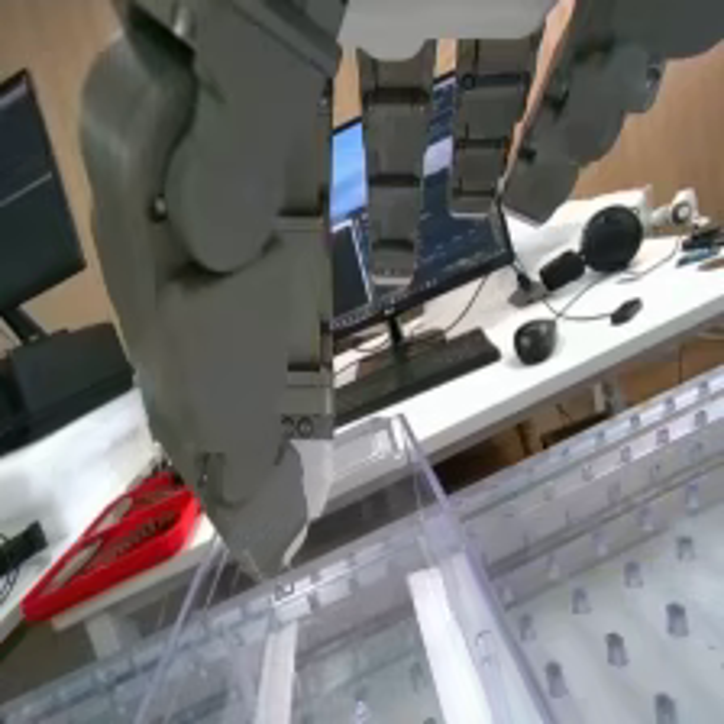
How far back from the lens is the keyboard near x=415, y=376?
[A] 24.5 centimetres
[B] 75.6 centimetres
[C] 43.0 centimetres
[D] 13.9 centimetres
B
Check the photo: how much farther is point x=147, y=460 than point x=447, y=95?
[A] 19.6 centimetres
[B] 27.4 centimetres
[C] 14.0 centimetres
A
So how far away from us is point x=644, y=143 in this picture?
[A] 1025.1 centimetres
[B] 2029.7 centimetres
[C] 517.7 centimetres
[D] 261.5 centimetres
D
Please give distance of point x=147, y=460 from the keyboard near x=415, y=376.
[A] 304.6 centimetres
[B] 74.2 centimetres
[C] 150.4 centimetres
B
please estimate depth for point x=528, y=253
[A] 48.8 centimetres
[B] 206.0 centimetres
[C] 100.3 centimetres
C
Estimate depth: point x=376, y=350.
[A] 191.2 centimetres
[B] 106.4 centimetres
B
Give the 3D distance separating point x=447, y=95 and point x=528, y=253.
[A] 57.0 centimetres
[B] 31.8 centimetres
B
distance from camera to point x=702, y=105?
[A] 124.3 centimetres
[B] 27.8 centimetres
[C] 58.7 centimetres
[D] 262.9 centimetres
D
